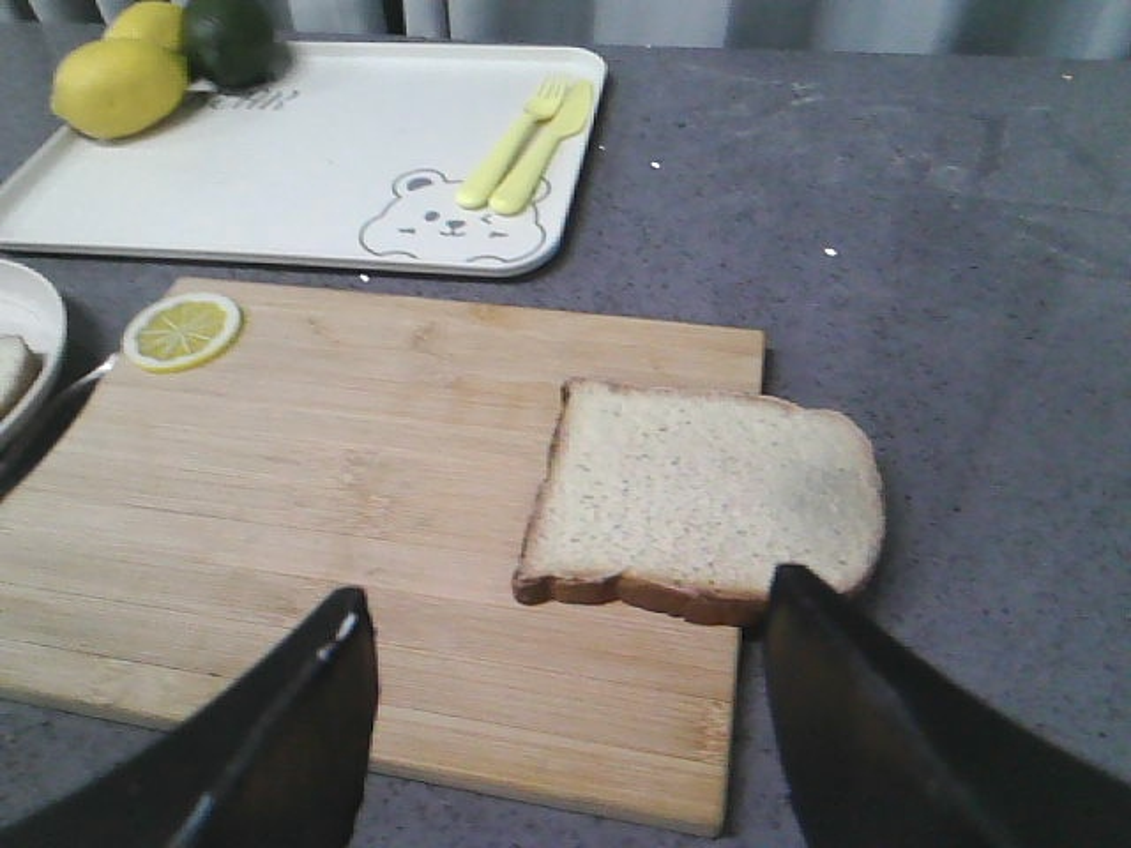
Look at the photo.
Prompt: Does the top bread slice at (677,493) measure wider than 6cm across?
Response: Yes

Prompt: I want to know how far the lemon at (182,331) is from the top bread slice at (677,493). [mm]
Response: The distance is about 274mm.

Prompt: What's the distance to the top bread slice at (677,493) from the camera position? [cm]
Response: I'd say 35.5cm.

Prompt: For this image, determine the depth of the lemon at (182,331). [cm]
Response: About 45.5cm from the camera.

